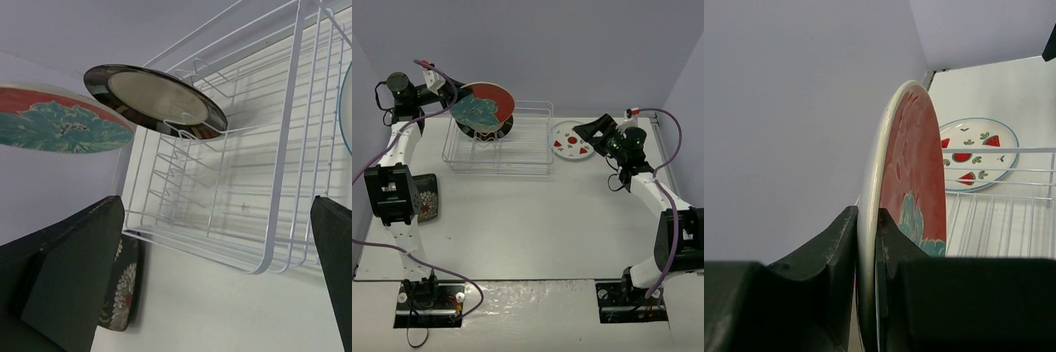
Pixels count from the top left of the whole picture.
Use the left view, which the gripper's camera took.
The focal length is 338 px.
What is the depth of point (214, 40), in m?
0.530
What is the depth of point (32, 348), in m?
0.078
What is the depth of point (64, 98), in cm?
34.1
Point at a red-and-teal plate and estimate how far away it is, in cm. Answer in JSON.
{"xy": [47, 120], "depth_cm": 39.5}
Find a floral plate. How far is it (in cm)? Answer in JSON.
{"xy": [120, 295], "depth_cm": 63.2}
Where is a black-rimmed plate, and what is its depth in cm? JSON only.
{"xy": [154, 100], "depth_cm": 51.8}
